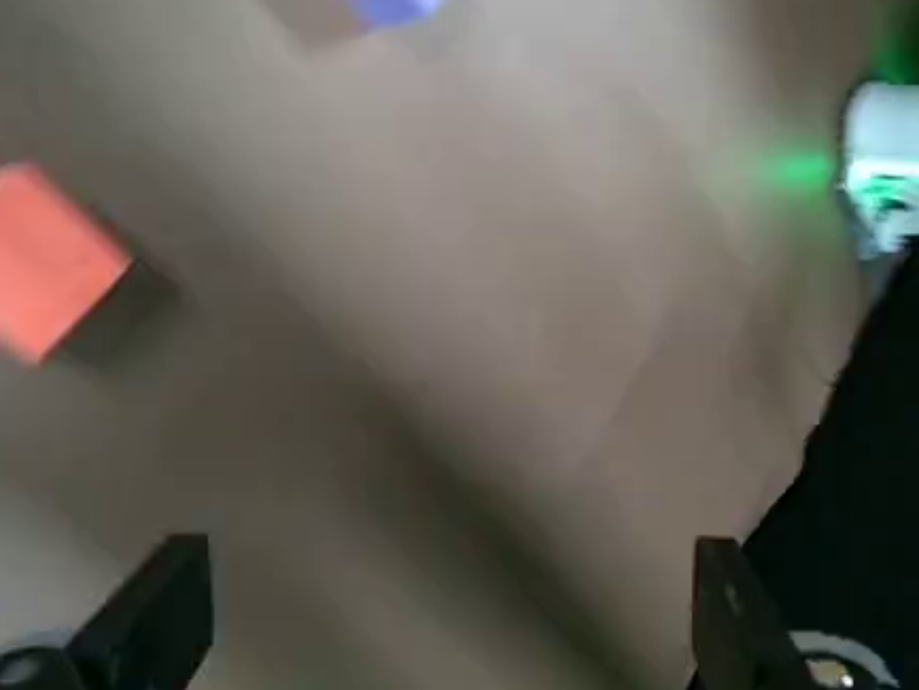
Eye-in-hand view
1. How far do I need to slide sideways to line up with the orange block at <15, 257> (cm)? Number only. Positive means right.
-20.5
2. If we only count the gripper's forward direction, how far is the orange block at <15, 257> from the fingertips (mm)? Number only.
202
